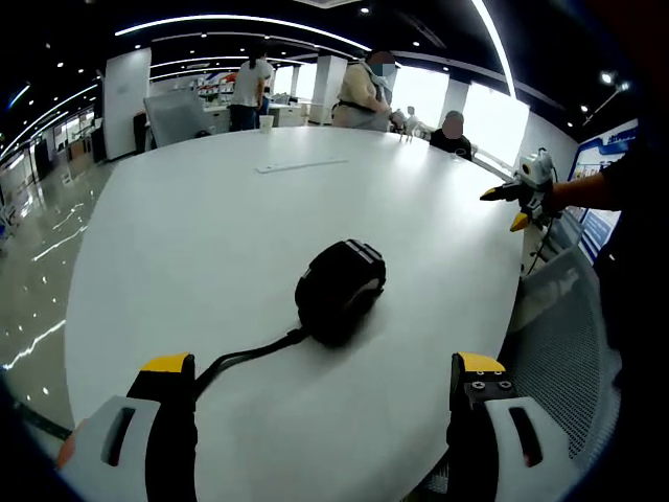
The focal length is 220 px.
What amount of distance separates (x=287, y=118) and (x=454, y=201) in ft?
10.751

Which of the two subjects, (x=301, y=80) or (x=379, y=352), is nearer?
(x=379, y=352)

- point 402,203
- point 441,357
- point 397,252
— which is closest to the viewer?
point 441,357

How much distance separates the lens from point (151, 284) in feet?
0.693

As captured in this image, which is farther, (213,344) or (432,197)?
(432,197)

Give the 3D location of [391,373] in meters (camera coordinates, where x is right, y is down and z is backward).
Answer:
(0.060, 0.116, -0.192)

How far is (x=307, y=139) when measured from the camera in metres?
0.871

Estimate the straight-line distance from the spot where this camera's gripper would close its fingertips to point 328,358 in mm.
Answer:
90

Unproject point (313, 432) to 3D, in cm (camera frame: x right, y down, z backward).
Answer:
(-1.5, 14.4, -13.9)

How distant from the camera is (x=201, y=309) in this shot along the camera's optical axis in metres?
0.208

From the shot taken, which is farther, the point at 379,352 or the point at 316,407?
the point at 379,352

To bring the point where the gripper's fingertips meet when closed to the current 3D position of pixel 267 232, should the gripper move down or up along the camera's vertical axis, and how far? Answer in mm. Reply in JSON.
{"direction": "up", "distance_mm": 96}

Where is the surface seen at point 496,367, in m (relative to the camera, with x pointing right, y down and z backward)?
(0.082, 0.055, -0.076)

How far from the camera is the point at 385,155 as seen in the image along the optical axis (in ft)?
2.835

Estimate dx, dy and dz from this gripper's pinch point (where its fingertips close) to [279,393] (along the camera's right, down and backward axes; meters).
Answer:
(-0.048, 0.059, -0.046)

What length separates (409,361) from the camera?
0.205m

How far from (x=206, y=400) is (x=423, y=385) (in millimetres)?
208

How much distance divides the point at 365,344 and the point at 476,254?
1.090 ft

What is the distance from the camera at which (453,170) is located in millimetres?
982

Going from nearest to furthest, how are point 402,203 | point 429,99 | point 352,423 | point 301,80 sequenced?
point 352,423 < point 402,203 < point 429,99 < point 301,80

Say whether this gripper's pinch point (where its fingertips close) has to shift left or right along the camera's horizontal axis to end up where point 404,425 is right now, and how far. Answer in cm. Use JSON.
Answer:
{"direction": "right", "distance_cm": 6.4}

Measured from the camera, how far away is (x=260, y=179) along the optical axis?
18.88 inches

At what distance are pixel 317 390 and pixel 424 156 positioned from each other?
128.0 centimetres

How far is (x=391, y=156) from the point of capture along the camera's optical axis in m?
0.872

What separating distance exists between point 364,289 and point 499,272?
14.16 inches

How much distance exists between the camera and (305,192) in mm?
453

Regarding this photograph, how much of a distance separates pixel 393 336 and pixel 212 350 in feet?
0.620
